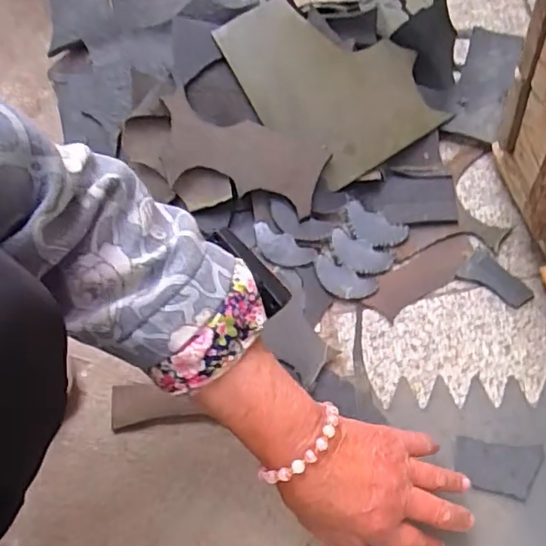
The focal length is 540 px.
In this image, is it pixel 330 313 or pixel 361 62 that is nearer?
pixel 330 313

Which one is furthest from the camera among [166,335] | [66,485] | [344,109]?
[344,109]

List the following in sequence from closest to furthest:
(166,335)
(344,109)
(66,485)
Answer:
(166,335) → (66,485) → (344,109)

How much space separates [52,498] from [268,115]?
0.392m

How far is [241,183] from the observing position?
550mm

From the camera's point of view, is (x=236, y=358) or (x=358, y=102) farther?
(x=358, y=102)

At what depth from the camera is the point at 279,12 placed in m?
0.579

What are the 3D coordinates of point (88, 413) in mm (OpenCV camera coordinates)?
(-155, 124, 493)

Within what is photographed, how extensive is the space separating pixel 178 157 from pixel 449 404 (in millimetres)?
347

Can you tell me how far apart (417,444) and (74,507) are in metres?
0.284

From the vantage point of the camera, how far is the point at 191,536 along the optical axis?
1.422 feet

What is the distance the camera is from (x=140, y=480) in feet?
1.507

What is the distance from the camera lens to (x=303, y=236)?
0.544 m

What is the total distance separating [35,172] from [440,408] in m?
0.351

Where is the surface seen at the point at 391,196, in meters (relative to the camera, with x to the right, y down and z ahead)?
(0.125, -0.077, 0.554)

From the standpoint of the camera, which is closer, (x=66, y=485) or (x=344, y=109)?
(x=66, y=485)

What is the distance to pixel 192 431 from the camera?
0.469m

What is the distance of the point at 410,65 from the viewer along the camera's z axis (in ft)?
1.876

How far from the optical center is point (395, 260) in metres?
0.529

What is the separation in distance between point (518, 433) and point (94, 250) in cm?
36.1

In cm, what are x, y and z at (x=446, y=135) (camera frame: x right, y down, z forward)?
(19.3, -14.9, 59.1)

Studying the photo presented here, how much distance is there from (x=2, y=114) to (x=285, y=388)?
0.677 feet

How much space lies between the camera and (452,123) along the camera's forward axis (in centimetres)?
58.2
